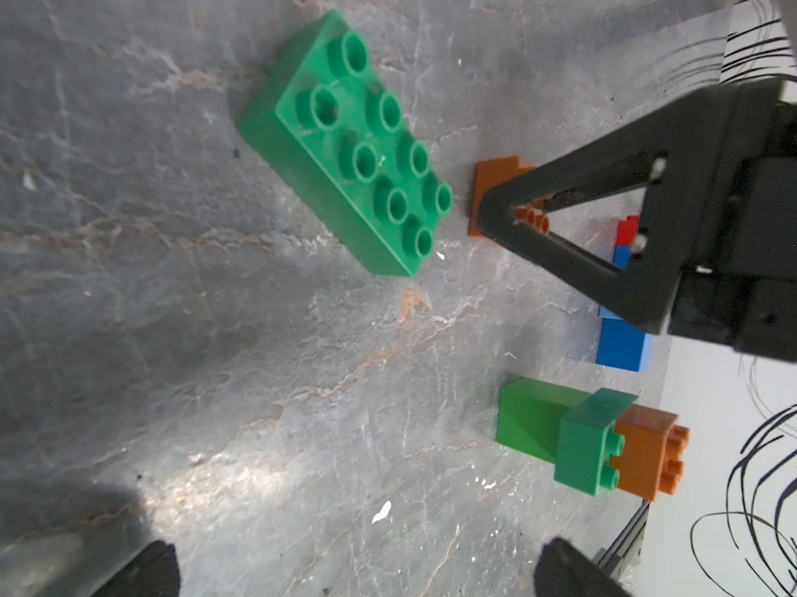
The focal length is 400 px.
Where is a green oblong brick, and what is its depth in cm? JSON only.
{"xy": [343, 145], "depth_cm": 10.0}
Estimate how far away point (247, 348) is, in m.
0.113
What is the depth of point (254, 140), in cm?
10.2
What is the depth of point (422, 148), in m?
0.118
